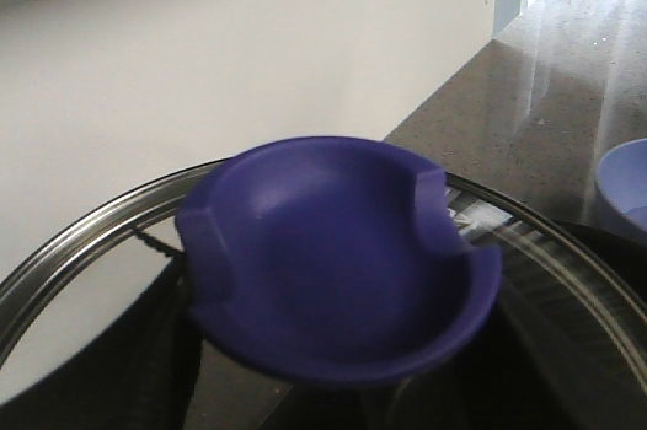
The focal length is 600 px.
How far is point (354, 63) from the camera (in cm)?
55.9
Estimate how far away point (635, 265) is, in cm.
33.0
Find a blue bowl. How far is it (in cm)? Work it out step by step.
Position in the image: (336, 272)
Opposite edges: (191, 276), (472, 248)
Span in the image = sqrt((472 - 191)**2 + (276 - 248)**2) = 282 px
Physical span ~ 4.7 cm
Depth = focal length * physical span / span in the image = 600 * 4.7 / 282 = 10.0 cm
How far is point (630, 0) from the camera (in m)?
0.959
